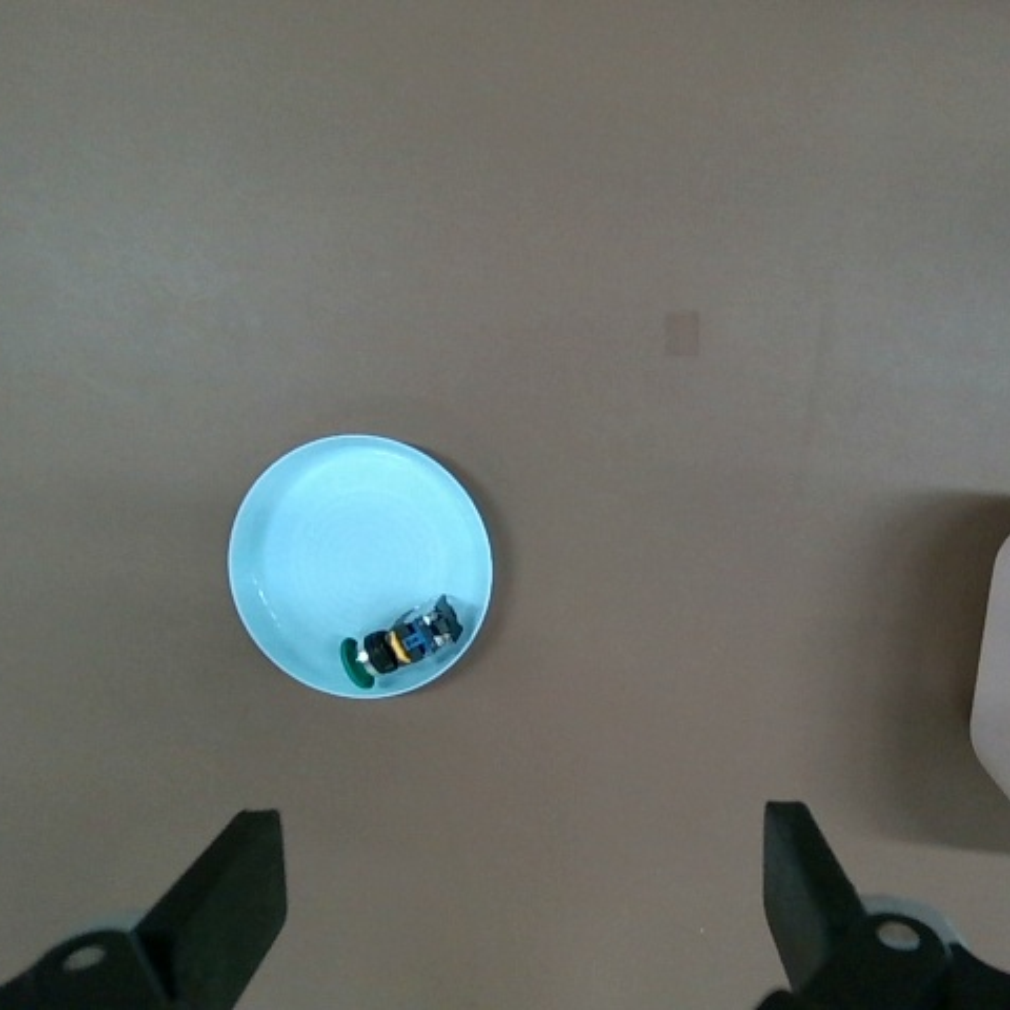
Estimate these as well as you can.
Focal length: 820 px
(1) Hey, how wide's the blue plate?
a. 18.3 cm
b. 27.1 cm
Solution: a
